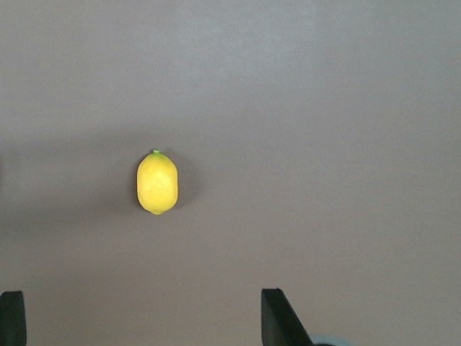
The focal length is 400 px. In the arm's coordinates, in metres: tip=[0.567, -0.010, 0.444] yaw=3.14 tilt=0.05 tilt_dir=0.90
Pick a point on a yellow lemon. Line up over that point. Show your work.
Yellow lemon: pixel (156, 182)
Where the gripper would land: (169, 143)
Gap right in the image ≈ -0.017 m
Gap up in the image ≈ -0.046 m
Image right, in the arm's axes = (cos(yaw), sin(yaw)) = (cos(3.14), sin(3.14)) = (-1.000, 0.002)
Image up, in the arm's axes = (-sin(yaw), cos(yaw)) = (-0.002, -1.000)
Move = gap right · image right + gap up · image up = -0.017 · (-1.000, 0.002) + (-0.046) · (-0.002, -1.000) = (0.017, 0.046) m
New position = tip + move = (0.567, -0.010) + (0.017, 0.046) = (0.584, 0.036) m
Length of the move = √(0.017² + 0.046²) = 0.049 m
Lined up already (within 0.02 m)? 0.049 ≥ 0.02, so no
